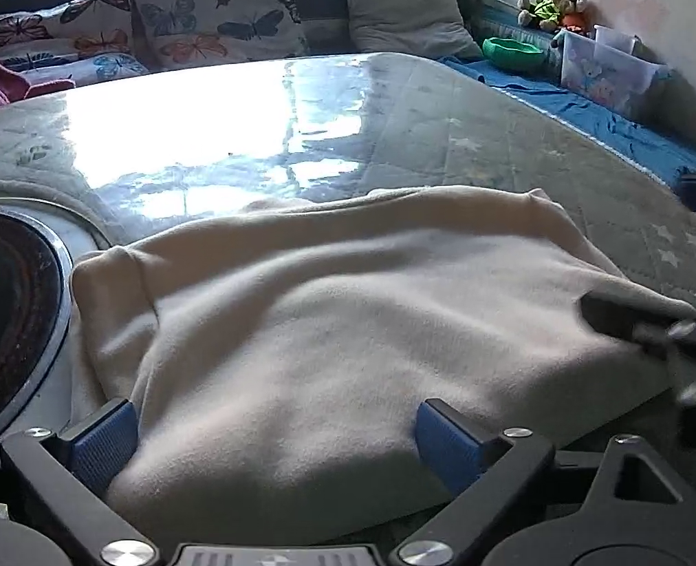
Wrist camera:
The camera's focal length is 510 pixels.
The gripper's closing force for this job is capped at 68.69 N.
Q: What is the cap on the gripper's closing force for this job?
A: The closing force is capped at 68.69 N.
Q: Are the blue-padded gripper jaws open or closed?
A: open
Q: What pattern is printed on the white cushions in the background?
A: butterflies
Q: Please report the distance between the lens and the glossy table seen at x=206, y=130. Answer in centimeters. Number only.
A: 39.2
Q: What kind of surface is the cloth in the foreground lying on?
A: a shiny covered table
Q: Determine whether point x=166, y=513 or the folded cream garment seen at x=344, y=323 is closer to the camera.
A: point x=166, y=513
